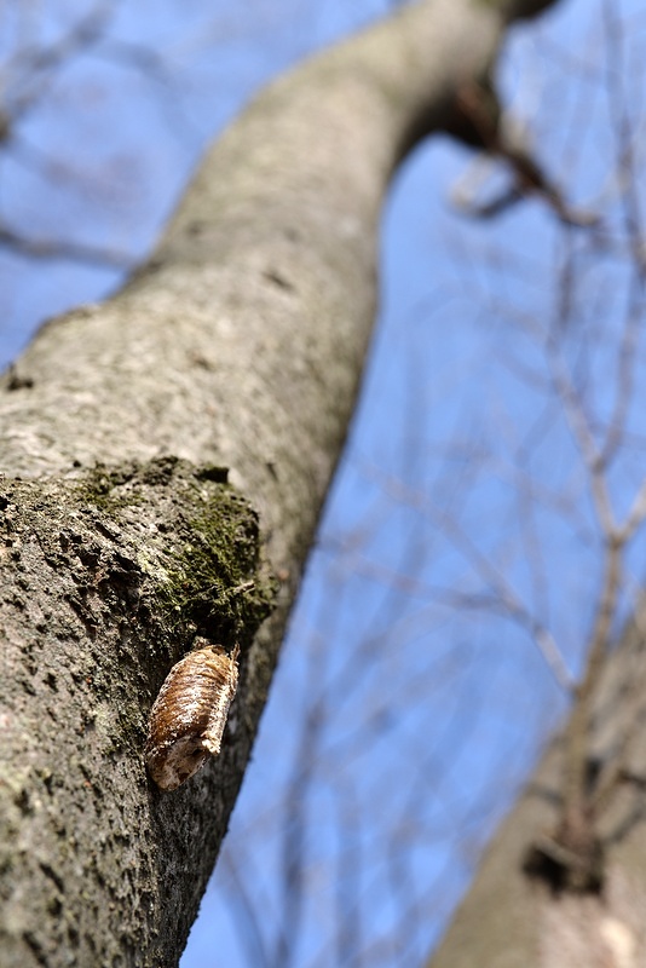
The picture puts the mantis egg case at (190, 715) at a depth of 7.3 inches.
Pixel (82, 599) lies at roughly 7.3 inches from the camera.
The distance from pixel (85, 689) to the mantis egg case at (190, 715) is 0.7 inches.
Measured in 3D, the distance from pixel (16, 743) to pixel (82, 599) is 1.1 inches.
